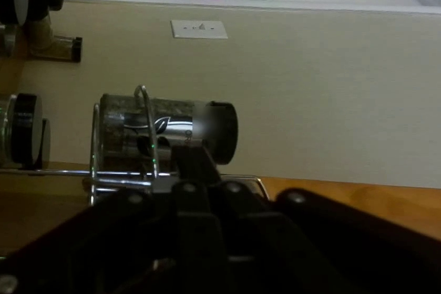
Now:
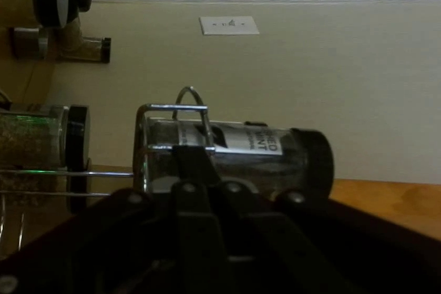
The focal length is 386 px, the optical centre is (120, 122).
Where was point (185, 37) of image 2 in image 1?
[156, 39]
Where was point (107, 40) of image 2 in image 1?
[78, 40]
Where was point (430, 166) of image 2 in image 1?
[379, 169]
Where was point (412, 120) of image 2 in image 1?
[365, 125]
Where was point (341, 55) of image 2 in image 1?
[304, 61]
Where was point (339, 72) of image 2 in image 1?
[301, 78]
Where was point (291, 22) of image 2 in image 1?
[258, 28]
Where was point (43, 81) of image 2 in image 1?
[11, 79]
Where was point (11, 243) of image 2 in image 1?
out of view
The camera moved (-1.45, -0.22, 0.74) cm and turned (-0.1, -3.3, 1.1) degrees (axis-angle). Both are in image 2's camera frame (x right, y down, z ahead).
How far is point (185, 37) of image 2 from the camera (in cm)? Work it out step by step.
Match in image 1: (156, 39)
Lens distortion: small
Corrected for the turn = (156, 39) rotated by (0.1, 3.3, -1.1) degrees = (177, 37)
Shift in x = 177 − 185 = -8 px, too small to triangulate
Estimated depth ≈ 73.6 cm
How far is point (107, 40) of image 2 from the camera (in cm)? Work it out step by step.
Match in image 1: (78, 40)
Lens distortion: small
Corrected for the turn = (78, 40) rotated by (0.1, 3.3, -1.1) degrees = (99, 40)
Shift in x = 99 − 107 = -8 px, too small to triangulate
Estimated depth ≈ 67.9 cm
